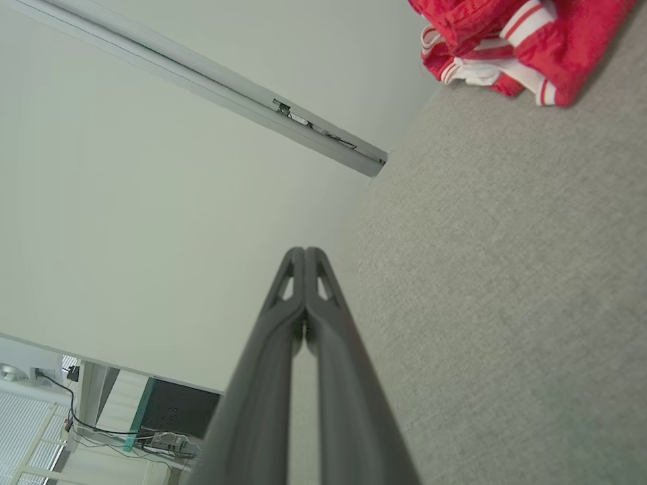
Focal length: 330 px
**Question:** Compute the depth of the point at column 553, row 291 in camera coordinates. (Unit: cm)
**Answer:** Its depth is about 15.7 cm.

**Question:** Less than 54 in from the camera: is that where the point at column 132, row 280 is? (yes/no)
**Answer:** yes

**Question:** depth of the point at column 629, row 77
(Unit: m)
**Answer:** Somewhere near 0.160 m.

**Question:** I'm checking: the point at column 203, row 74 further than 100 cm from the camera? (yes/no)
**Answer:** no

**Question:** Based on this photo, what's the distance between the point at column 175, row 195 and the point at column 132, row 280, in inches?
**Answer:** About 12.3 in, straight-line.

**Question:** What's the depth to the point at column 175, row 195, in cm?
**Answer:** I'd estimate 72.4 cm.

